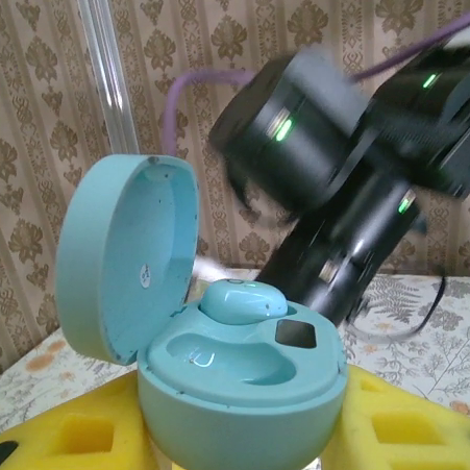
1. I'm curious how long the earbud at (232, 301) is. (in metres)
0.020 m
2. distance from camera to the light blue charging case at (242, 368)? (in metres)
0.076 m
